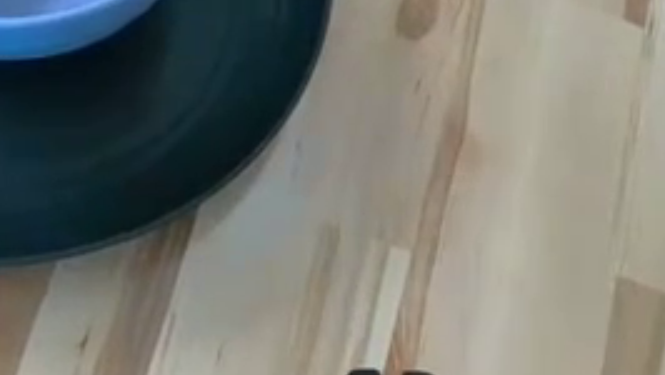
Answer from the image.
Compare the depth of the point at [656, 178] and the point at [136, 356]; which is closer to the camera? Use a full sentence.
Weighing the point at [656, 178] against the point at [136, 356] for camera distance, the nearer is the point at [136, 356].

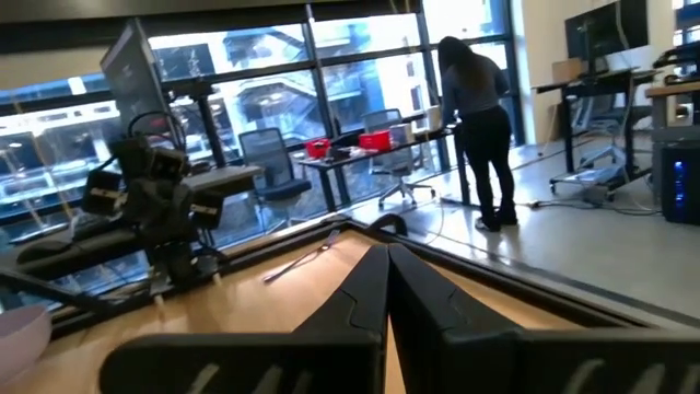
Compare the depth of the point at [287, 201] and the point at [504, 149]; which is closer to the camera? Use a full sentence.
Weighing the point at [287, 201] against the point at [504, 149] for camera distance, the nearer is the point at [504, 149].

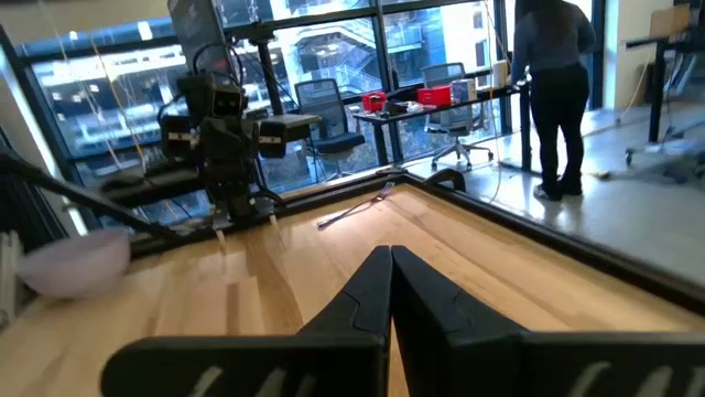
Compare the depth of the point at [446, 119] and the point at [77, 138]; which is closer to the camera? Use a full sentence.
Weighing the point at [446, 119] against the point at [77, 138] for camera distance, the nearer is the point at [77, 138].

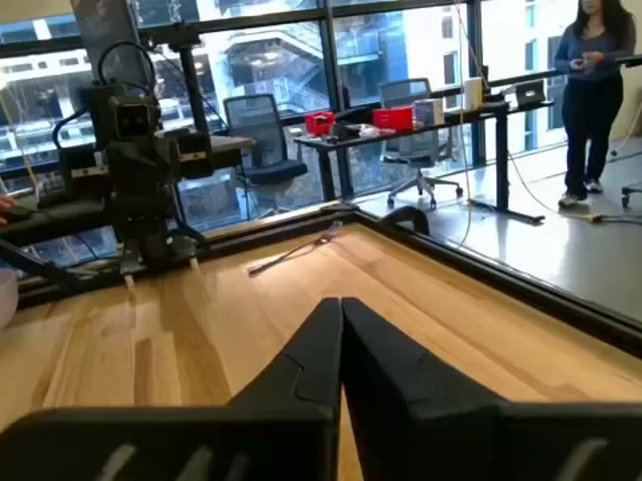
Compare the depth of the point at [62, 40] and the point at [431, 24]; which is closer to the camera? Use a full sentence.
Weighing the point at [62, 40] against the point at [431, 24] for camera distance, the nearer is the point at [62, 40].

